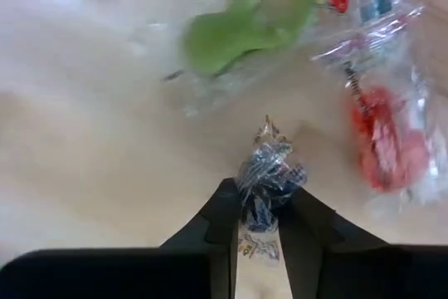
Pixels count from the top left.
<question>For the red sweet @ (392, 149), is its width over 3.6 cm?</question>
<answer>nope</answer>
<question>Where along the depth axis is the red sweet @ (392, 149), counting from the camera? Measure in centimeters. Tell me briefly.</question>
<answer>Approximately 11.5 cm.</answer>
<question>i need the depth for the wrapper @ (406, 165)
Measure in centimeters. Tell me briefly.</question>
<answer>Estimated at 11.8 cm.</answer>
